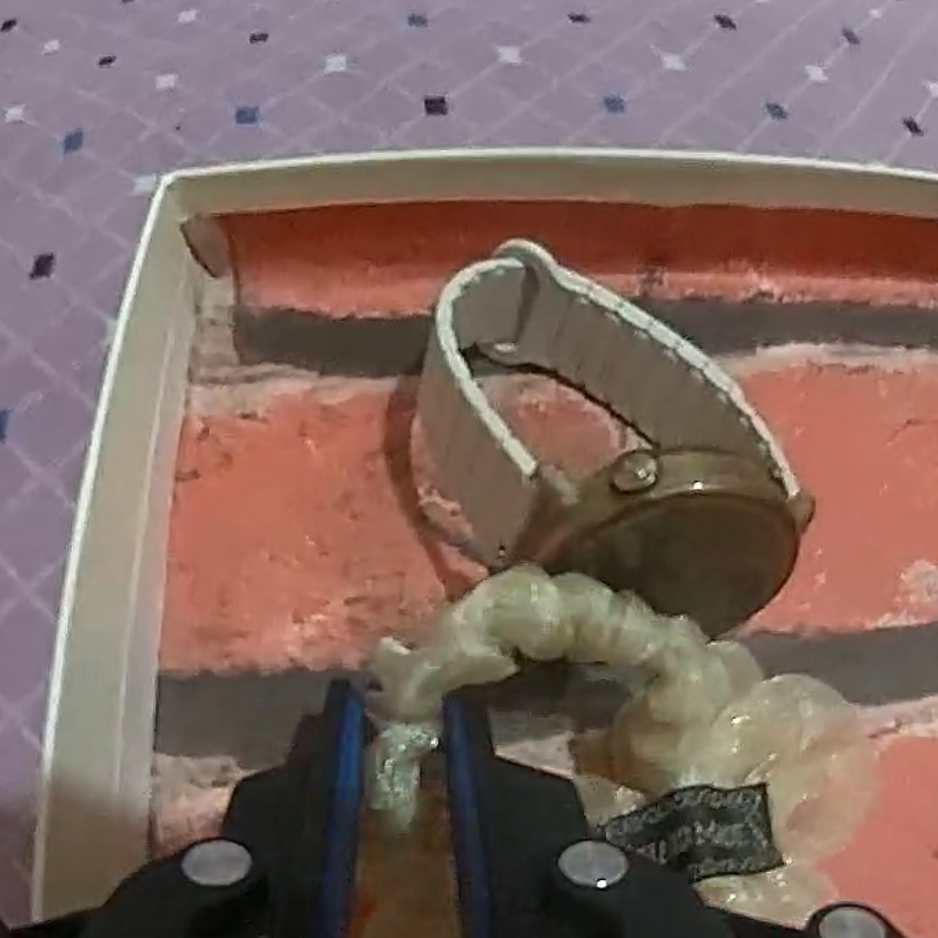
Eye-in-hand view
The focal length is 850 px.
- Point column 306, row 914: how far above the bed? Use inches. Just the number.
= 2.4
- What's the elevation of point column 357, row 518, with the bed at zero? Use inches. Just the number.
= 0.0
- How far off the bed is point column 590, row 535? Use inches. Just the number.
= 1.4
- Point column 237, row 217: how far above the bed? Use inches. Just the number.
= 0.9
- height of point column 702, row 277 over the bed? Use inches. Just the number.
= 0.0
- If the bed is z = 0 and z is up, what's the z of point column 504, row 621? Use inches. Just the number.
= 1.2
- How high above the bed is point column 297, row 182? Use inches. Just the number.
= 1.1
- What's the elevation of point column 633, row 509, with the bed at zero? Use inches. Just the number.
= 1.6
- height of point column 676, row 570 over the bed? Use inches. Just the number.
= 1.1
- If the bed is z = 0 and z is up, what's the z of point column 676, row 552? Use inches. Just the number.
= 1.3
